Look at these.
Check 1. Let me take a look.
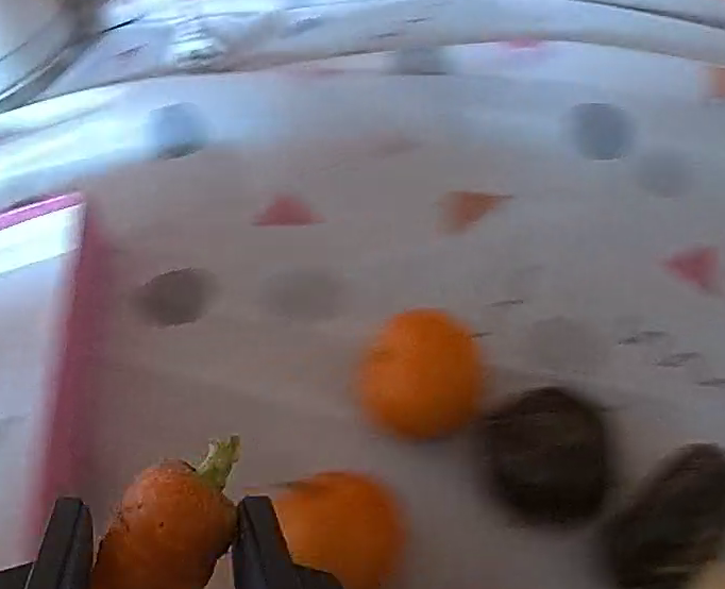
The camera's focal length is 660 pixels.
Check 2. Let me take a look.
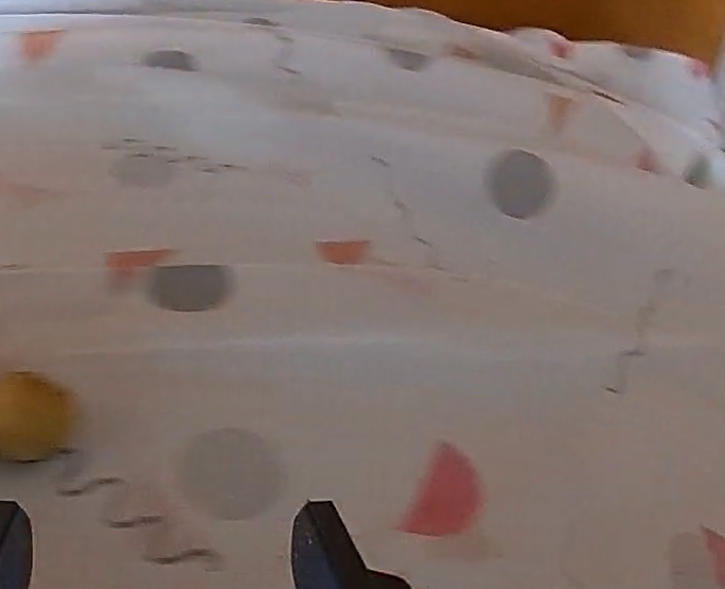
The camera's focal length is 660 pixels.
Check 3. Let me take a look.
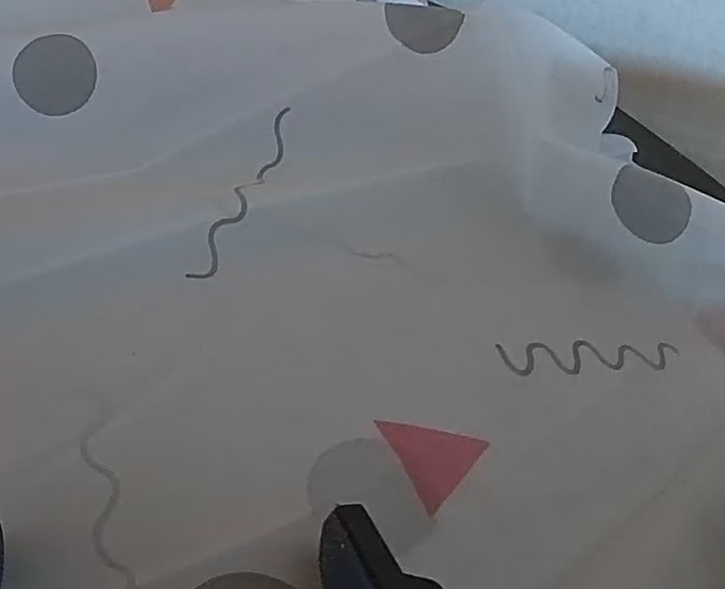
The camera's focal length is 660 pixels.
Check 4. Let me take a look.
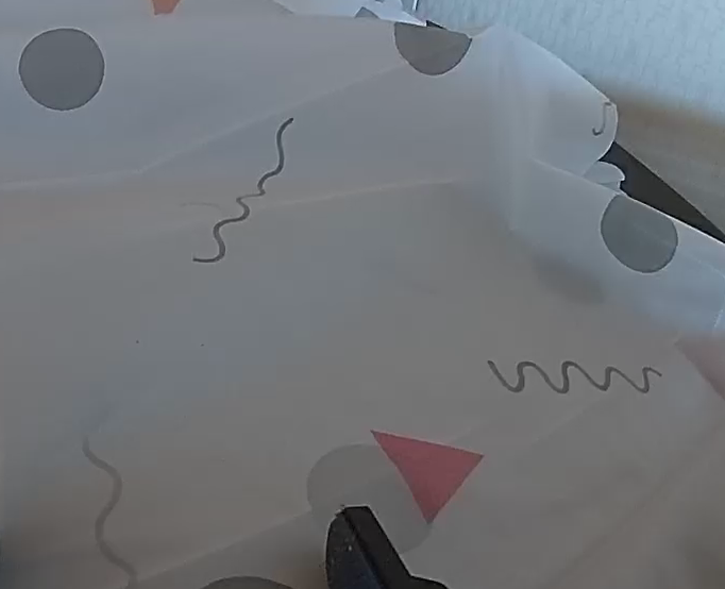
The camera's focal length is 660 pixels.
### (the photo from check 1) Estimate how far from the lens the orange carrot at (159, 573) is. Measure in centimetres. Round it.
10 centimeters.

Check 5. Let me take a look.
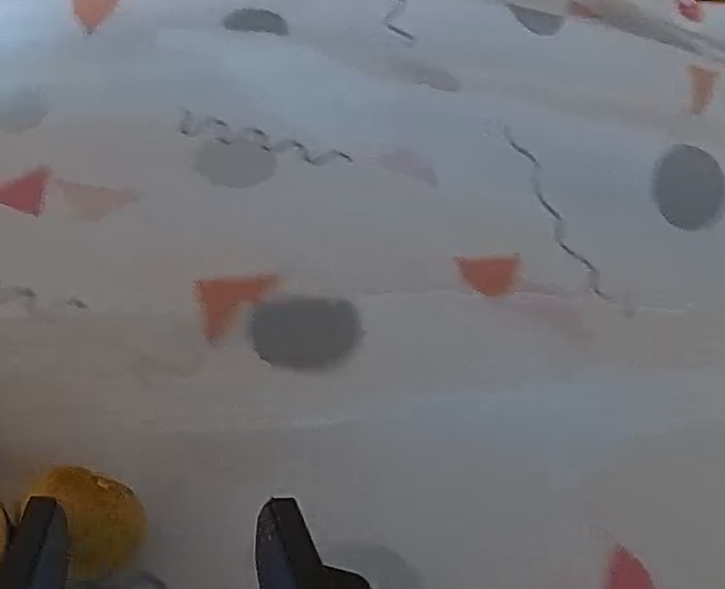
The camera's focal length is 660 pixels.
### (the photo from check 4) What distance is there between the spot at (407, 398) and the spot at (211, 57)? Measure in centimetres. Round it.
14 centimeters.

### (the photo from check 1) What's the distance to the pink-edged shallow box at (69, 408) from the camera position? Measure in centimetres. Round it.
21 centimeters.

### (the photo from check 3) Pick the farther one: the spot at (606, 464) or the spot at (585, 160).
The spot at (585, 160).

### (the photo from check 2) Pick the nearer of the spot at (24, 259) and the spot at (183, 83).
The spot at (24, 259).

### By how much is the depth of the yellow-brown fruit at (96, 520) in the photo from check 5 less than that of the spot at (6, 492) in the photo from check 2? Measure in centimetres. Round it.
4 centimeters.

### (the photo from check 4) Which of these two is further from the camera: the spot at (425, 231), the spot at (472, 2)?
The spot at (472, 2).

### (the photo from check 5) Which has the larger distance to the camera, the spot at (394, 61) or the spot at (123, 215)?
The spot at (394, 61).

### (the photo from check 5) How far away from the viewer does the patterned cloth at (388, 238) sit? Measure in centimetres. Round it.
22 centimeters.

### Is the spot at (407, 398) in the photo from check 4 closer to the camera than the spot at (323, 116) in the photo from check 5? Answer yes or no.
Yes.

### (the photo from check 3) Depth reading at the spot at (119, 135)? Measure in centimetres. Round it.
21 centimeters.

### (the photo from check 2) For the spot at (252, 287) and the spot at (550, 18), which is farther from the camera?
The spot at (550, 18).

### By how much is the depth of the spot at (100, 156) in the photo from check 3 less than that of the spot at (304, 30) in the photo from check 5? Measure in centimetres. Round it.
7 centimeters.

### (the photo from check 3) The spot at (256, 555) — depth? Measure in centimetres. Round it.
12 centimeters.

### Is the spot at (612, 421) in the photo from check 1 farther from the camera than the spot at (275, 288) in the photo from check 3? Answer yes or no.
Yes.

